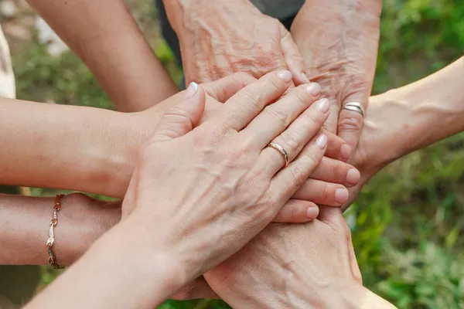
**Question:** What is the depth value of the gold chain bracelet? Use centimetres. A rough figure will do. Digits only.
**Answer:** 61

